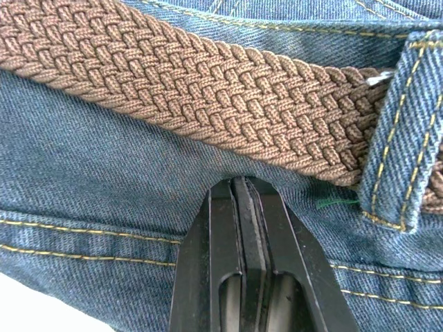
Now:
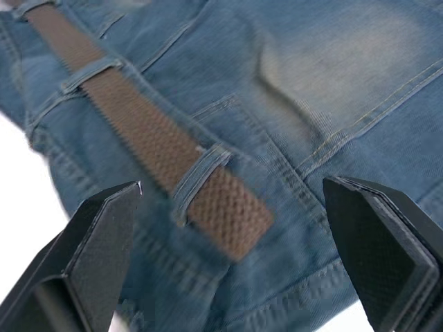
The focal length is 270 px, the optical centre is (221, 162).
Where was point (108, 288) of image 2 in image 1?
on the gripper
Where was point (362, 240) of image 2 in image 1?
on the gripper
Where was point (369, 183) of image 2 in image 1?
on the gripper
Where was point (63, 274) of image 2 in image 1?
on the gripper
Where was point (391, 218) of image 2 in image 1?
on the gripper
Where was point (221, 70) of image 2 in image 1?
out of view
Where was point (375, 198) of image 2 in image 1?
on the gripper
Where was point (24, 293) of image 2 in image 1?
on the gripper
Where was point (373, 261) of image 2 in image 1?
on the gripper
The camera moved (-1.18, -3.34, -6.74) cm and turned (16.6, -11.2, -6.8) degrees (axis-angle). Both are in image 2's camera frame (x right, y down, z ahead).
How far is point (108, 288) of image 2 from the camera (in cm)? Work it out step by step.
Same point in image 1: it moves with the camera, so can't triangulate
Estimated depth: about 7.3 cm
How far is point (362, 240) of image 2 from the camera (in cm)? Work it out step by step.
Same point in image 1: it moves with the camera, so can't triangulate
Estimated depth: about 7.5 cm
